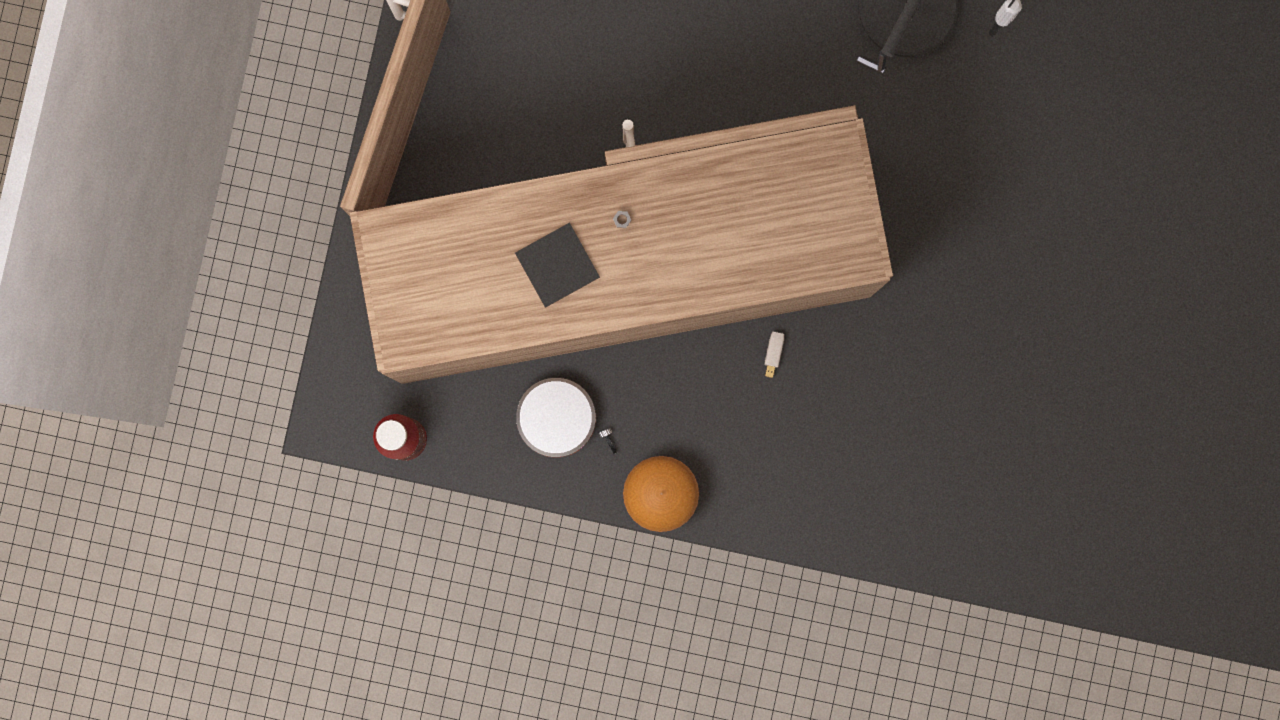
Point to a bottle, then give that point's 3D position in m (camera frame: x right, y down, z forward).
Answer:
[399, 437], at (-0.245, 0.079, 2.387)

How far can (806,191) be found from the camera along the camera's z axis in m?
2.35

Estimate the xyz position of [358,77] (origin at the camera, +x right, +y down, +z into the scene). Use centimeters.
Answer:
(-40.7, -40.8, 338.2)

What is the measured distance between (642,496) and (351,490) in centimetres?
97.9

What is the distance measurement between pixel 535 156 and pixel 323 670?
107.7 cm

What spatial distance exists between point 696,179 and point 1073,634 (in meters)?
1.27

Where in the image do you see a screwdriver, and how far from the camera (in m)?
(1005, 15), 2.379 m

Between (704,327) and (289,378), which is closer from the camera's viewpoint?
(704,327)

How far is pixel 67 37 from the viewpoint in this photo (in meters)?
2.45

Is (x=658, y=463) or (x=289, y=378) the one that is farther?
(x=289, y=378)

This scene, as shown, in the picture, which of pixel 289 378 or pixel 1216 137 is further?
pixel 289 378

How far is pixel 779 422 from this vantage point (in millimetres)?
2537

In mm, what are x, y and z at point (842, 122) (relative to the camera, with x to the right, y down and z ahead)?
(204, -239, 2357)

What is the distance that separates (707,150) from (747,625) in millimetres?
1152

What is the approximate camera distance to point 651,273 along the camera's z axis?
2.34 metres

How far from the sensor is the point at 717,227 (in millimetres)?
2345

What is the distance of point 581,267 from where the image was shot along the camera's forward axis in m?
2.34

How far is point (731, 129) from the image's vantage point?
2.35 m

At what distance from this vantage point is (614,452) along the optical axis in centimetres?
252.5
